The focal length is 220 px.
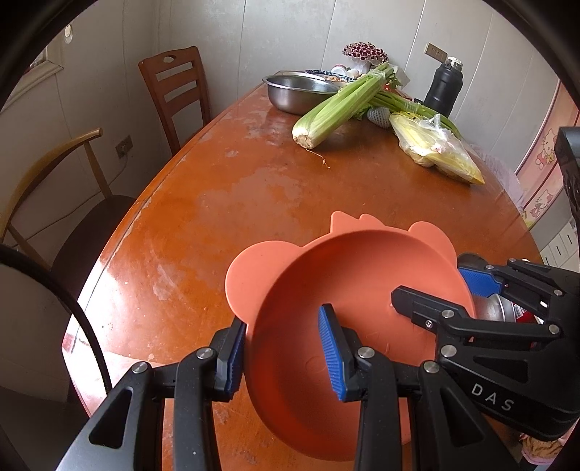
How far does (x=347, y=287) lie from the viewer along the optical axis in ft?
0.44

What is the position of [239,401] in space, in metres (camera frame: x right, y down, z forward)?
(-0.032, 0.098, 0.122)

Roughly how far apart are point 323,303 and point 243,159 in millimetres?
222

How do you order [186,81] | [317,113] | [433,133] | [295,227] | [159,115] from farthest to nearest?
[186,81]
[159,115]
[433,133]
[317,113]
[295,227]

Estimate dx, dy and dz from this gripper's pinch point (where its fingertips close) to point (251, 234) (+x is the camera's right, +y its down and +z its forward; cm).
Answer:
(-3.3, -5.1, 7.1)

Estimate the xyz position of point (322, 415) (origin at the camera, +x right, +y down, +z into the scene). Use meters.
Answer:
(0.020, 0.093, 0.102)

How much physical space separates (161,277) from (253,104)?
0.42 metres

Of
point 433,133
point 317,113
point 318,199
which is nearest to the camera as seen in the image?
point 318,199

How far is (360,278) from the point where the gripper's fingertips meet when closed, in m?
0.05

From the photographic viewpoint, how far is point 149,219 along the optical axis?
198 mm

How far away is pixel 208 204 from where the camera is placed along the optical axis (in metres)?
0.22

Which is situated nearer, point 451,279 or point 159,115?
point 451,279

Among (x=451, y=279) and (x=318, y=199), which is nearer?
(x=451, y=279)

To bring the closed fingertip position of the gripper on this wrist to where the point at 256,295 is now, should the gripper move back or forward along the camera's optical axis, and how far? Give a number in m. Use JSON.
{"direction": "back", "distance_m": 0.024}

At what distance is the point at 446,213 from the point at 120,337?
41.8cm

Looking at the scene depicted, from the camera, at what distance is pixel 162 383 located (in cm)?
6.4

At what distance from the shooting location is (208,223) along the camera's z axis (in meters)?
0.20

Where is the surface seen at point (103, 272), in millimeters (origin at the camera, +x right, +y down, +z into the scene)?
(-175, 18, 157)

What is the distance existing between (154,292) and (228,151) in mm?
216

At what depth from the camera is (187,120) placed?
38.57 inches

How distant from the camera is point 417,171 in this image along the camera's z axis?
327mm

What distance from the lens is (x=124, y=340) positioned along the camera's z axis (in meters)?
0.13

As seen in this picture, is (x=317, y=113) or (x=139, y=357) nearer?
(x=139, y=357)

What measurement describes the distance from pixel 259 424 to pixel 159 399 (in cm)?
8.3

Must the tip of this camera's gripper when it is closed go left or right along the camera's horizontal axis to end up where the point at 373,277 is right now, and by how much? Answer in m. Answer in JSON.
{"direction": "right", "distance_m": 0.056}

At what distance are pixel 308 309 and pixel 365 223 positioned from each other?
2.44 inches

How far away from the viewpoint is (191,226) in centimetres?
19.8
